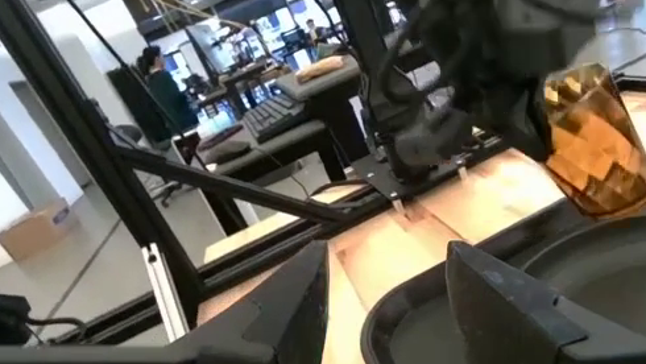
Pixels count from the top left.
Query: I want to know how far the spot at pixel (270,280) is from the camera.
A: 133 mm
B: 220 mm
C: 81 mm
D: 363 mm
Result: C
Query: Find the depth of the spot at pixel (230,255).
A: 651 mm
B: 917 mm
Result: A
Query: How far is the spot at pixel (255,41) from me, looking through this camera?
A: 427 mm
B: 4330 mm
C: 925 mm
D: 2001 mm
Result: B
